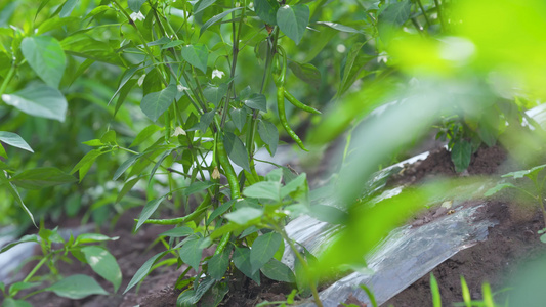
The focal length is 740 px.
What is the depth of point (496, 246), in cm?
101.6
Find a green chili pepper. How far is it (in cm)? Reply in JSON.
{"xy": [284, 118], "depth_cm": 109.2}
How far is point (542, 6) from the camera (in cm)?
48.7
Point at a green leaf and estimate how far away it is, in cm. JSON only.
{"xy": [41, 178], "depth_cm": 104.5}
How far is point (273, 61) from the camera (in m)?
1.115
